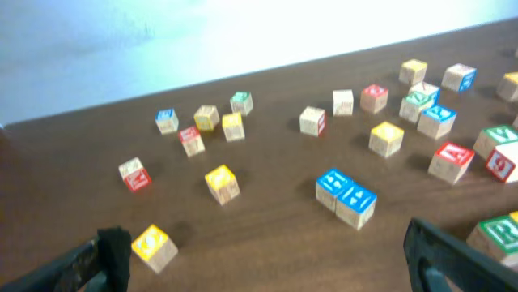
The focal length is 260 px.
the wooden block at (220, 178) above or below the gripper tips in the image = above
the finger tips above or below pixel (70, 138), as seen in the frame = below
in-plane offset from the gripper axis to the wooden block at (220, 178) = 4.9 cm to the left; 10.9 cm down
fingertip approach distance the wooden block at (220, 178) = 20.7 cm
